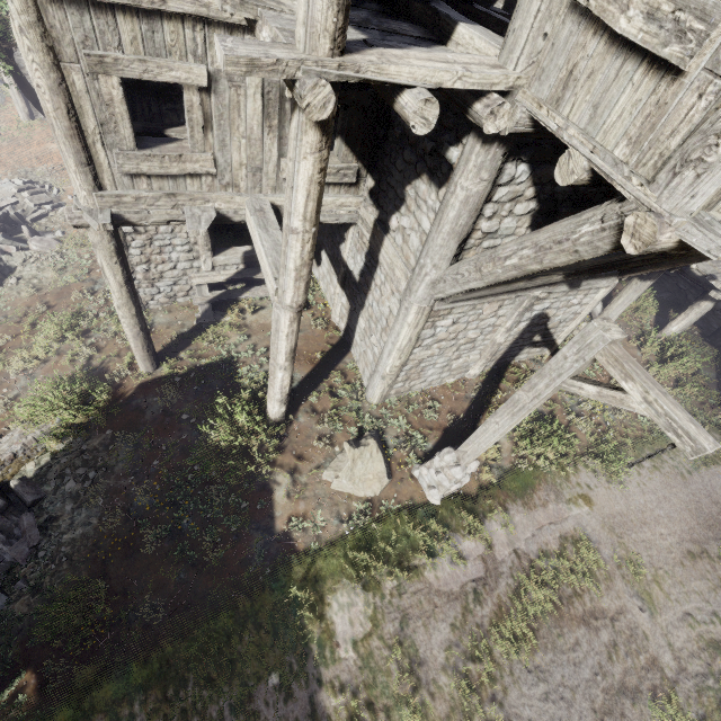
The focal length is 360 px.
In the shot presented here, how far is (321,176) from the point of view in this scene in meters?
3.84

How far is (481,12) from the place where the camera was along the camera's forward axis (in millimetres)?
5328

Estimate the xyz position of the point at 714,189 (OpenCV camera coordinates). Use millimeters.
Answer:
(2551, -1229, 2596)

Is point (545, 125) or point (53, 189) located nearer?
point (545, 125)

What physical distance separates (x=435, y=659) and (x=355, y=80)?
7635 mm

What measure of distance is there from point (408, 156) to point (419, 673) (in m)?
7.96

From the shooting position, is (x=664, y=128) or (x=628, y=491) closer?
(x=664, y=128)

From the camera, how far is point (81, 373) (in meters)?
8.41

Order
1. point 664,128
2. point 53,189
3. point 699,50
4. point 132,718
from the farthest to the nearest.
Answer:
point 53,189
point 132,718
point 664,128
point 699,50

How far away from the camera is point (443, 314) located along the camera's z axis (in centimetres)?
660

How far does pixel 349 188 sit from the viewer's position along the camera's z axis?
689cm

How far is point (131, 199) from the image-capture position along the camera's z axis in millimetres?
5684

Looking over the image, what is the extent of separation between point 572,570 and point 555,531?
2.20 ft

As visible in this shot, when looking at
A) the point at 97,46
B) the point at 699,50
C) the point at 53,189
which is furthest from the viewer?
the point at 53,189

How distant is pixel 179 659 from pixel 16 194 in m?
16.3

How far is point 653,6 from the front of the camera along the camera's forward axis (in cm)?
262

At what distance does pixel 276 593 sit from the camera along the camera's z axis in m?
6.01

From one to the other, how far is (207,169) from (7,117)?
21.6 m

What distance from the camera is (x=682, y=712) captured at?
5.61m

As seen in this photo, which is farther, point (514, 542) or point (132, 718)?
point (514, 542)

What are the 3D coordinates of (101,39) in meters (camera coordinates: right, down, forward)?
(-3.04, -3.77, 4.24)

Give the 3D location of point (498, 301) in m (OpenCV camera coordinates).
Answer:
(2.65, -1.14, 6.93)

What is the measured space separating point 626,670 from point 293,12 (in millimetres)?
10246
